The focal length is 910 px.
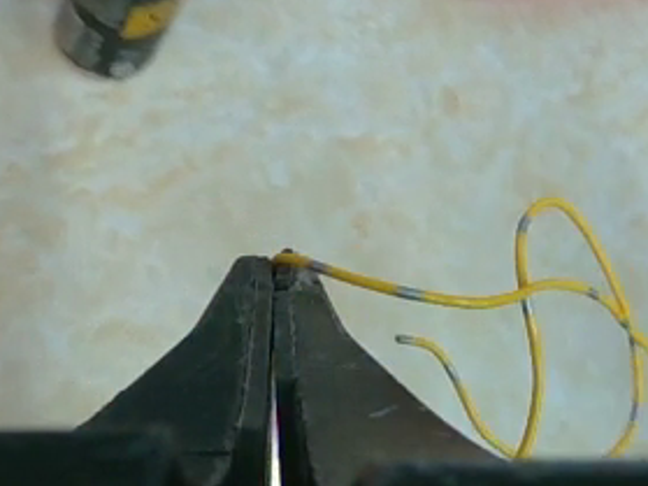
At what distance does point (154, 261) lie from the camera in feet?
1.510

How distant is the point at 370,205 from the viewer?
524mm

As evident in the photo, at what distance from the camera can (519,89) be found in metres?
0.599

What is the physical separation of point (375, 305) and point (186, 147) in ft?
0.440

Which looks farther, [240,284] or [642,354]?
[642,354]

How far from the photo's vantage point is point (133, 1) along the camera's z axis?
1.344ft

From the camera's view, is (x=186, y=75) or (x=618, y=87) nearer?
(x=186, y=75)

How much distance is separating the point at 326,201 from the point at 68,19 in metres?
0.171

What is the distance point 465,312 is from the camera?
1.728ft

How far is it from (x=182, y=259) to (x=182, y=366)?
374mm

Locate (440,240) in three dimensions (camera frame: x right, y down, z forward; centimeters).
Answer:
(6.7, -0.2, 53.6)

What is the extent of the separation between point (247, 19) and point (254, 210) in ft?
0.397

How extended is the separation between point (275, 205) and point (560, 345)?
0.189 metres

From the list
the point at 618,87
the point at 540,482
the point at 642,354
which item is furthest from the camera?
the point at 618,87

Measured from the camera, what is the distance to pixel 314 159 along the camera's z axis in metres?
0.519

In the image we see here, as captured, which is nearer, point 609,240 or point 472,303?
point 472,303

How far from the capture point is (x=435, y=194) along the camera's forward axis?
0.545 m

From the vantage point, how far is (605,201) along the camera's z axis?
1.960 ft

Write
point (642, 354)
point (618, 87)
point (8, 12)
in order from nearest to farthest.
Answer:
1. point (8, 12)
2. point (642, 354)
3. point (618, 87)

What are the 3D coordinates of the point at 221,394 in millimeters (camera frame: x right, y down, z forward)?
(-10, 15, 90)

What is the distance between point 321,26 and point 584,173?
19.6 cm

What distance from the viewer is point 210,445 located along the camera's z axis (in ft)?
0.252

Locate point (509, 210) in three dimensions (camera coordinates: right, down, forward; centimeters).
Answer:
(11.3, -2.1, 56.4)
